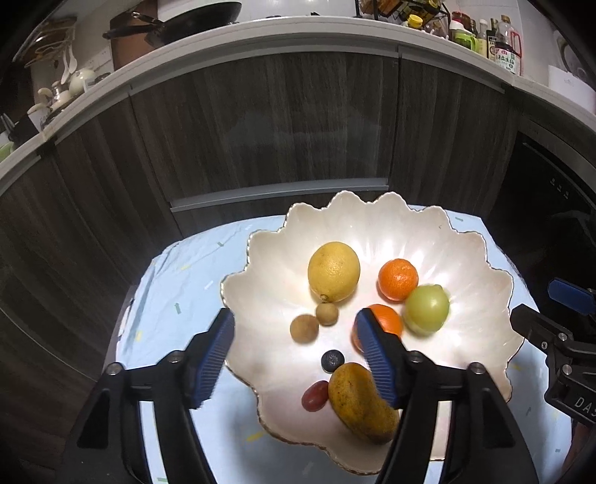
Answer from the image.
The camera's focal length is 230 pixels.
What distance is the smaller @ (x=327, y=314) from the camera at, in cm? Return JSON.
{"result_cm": 21}
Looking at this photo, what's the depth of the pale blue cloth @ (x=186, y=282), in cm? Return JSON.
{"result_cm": 27}
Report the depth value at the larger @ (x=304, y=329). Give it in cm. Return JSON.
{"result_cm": 20}
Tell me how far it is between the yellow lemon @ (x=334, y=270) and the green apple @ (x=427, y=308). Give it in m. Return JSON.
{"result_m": 0.09}
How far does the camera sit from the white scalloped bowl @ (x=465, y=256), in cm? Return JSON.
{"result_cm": 21}
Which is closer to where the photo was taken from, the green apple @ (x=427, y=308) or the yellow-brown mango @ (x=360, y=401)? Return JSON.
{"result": "yellow-brown mango"}
